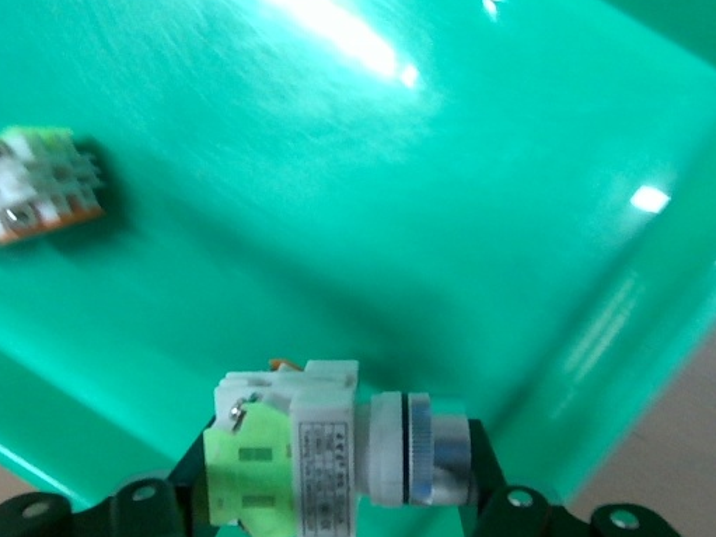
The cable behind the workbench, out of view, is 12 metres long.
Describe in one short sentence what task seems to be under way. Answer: A gripper is handling an electrical switch-like part over a tray.
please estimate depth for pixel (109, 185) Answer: About 192 mm.
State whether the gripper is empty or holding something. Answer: Holding something
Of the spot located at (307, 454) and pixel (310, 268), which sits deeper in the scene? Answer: Pixel (310, 268) sits farther back.
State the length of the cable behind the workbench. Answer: 12 metres
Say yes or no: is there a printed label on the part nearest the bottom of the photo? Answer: Yes, there is.
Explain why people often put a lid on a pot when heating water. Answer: A lid traps heat and steam, so the water boils sooner.
